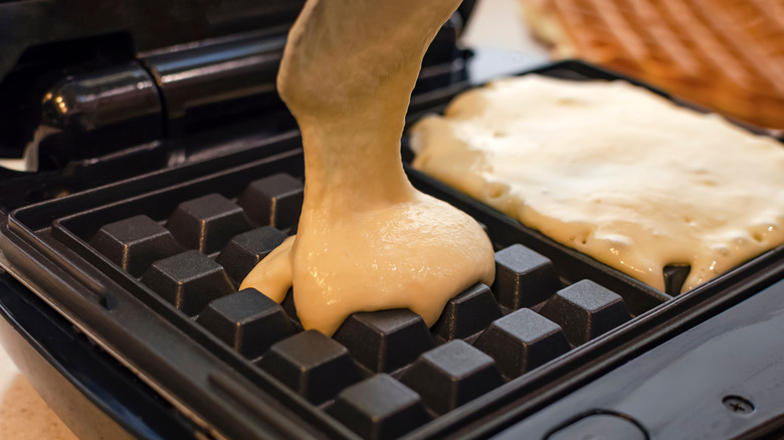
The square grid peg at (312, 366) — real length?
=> 2.0 centimeters
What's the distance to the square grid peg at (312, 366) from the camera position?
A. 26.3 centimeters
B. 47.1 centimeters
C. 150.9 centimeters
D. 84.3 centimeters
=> A
